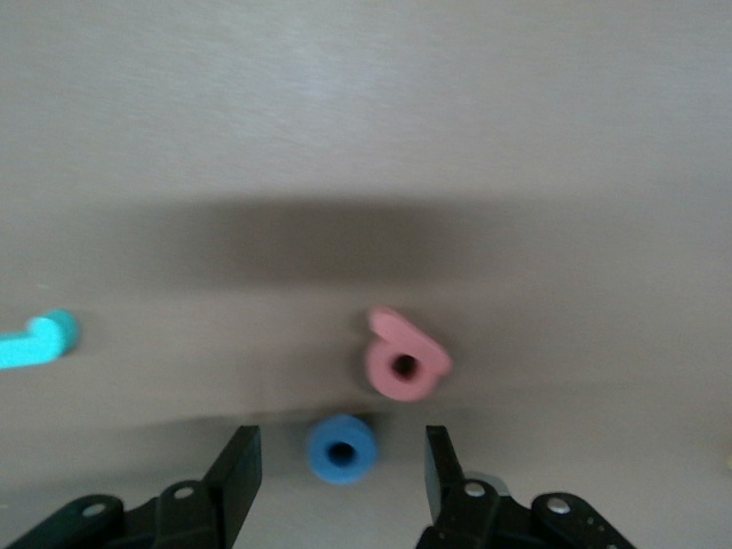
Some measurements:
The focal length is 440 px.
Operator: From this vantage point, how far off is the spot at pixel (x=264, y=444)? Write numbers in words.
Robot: One hundred sixty-five millimetres
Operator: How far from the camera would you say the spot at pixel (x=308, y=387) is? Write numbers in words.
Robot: One hundred sixty millimetres
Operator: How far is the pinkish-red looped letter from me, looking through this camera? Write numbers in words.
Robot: One hundred sixty-one millimetres
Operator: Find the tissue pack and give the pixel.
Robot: Tissue pack not visible
